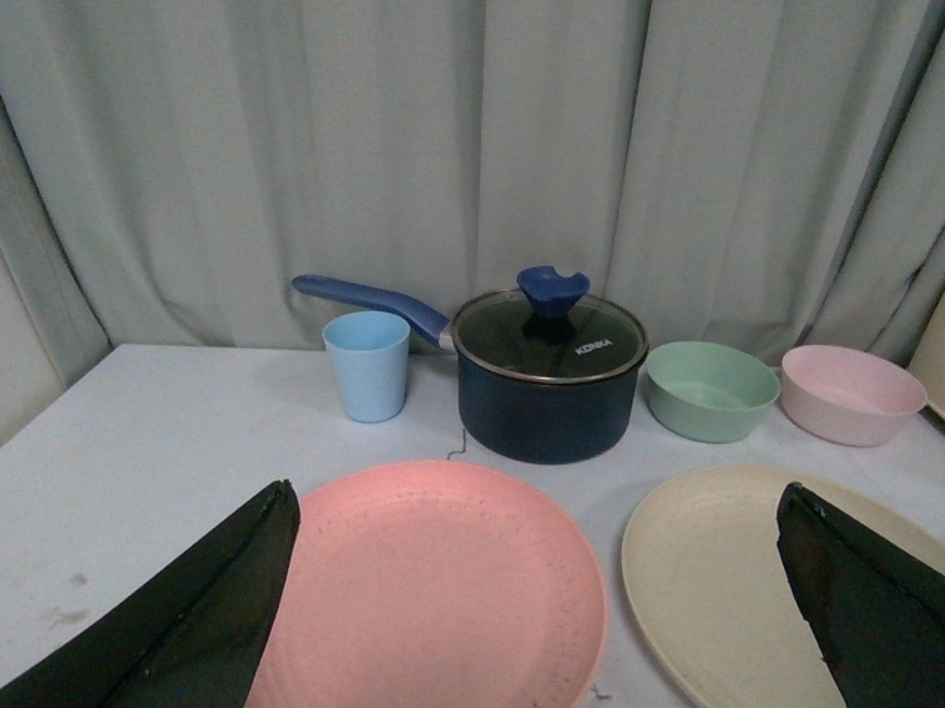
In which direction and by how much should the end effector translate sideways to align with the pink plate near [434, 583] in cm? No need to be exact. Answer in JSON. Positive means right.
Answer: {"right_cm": -3}
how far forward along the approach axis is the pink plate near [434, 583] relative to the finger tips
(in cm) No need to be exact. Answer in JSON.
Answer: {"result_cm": 19}
